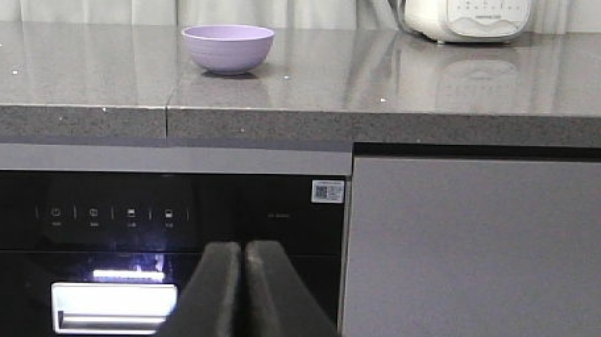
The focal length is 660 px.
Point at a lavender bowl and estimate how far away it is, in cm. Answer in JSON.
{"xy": [226, 49], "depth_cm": 89.8}
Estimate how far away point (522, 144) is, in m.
0.79
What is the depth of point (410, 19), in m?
1.29
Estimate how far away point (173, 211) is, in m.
0.84
